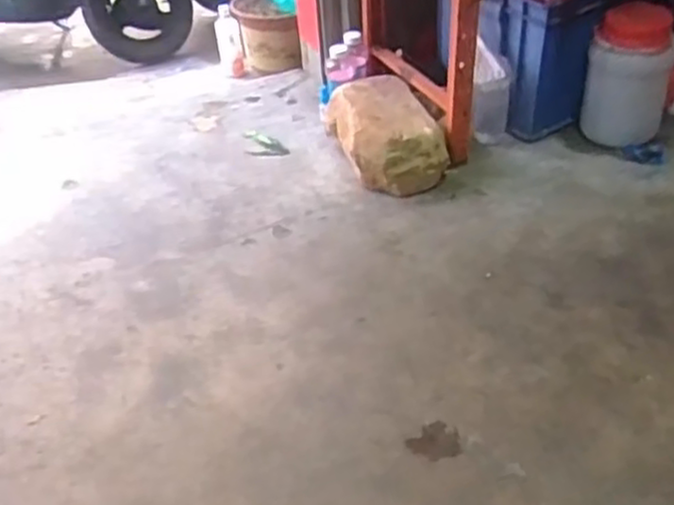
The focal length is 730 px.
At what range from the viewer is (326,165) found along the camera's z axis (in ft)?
5.81

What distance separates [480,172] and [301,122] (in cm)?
52.1

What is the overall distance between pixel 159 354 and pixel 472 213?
73.7cm

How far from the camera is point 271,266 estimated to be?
1.47 m

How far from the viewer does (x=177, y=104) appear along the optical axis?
2.13 meters

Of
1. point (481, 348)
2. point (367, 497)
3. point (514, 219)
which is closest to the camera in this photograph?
point (367, 497)

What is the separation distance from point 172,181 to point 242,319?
56.5 centimetres

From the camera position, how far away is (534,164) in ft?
5.87

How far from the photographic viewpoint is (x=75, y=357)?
1.29 metres

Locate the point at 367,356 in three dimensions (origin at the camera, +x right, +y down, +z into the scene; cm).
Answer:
(5.3, 18.1, 125.8)

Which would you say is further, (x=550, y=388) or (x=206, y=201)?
(x=206, y=201)

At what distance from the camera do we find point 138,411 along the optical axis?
1.17 m

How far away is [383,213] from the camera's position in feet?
5.20

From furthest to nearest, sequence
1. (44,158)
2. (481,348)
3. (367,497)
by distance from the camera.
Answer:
(44,158) → (481,348) → (367,497)

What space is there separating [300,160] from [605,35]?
2.482 feet

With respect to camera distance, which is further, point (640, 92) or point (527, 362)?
point (640, 92)

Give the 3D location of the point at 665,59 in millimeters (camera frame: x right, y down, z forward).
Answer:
(726, -424, 1635)

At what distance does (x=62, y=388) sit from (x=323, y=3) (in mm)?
1208

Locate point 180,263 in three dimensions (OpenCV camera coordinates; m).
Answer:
(-0.321, 0.024, 1.494)

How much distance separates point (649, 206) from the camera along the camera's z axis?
62.80 inches

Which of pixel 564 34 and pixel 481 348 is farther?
pixel 564 34

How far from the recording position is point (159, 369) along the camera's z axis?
124.4 centimetres

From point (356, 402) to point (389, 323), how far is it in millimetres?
200
